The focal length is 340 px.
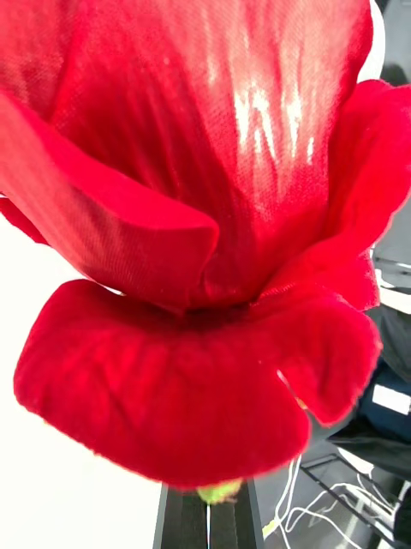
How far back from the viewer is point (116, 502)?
1.000 feet

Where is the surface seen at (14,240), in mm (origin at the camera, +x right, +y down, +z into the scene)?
(-111, -21, 200)

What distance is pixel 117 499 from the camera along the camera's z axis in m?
0.306

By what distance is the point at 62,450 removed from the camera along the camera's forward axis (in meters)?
0.261

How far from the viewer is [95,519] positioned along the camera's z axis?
293 mm

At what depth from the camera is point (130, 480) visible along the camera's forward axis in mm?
311

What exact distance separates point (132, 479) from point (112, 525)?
4.2cm

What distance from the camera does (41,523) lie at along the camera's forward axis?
263mm

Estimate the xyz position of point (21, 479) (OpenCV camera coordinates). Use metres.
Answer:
(-0.132, 0.149, 0.245)

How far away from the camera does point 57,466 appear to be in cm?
26.2

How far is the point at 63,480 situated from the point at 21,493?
0.031 meters

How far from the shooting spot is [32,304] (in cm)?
21.7

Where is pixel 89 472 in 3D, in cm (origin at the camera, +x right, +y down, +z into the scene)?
(-9.4, 16.6, 28.2)

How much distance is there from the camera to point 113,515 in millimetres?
305
